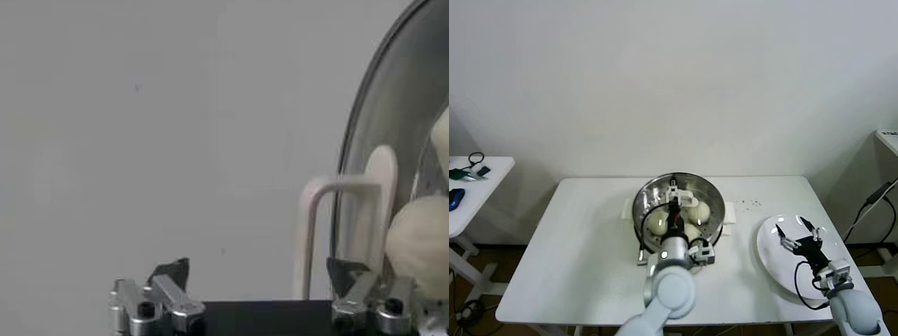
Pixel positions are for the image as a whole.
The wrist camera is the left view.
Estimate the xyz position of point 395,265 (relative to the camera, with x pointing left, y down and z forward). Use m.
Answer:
(-0.130, 0.074, 0.275)

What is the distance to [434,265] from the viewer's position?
0.823 ft

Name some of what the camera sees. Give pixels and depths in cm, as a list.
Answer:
- cover (406, 91): 28.5 cm

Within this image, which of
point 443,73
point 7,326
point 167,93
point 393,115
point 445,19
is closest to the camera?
point 445,19

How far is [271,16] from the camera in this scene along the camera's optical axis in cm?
51.4

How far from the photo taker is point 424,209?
10.52 inches

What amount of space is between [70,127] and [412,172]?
0.45 m

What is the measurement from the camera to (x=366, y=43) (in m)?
0.52

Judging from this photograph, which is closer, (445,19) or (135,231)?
(445,19)

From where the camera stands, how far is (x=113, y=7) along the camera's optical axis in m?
0.53

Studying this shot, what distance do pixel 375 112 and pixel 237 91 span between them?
254 mm

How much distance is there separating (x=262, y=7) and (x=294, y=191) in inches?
10.19

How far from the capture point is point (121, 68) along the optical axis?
53.5cm

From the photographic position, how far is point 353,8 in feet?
1.68

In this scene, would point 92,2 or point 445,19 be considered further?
point 92,2

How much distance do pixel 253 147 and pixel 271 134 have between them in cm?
3.2

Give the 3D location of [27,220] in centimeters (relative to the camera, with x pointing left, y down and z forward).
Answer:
(29.3, 7.9, 56.3)

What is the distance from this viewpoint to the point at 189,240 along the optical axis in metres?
0.55
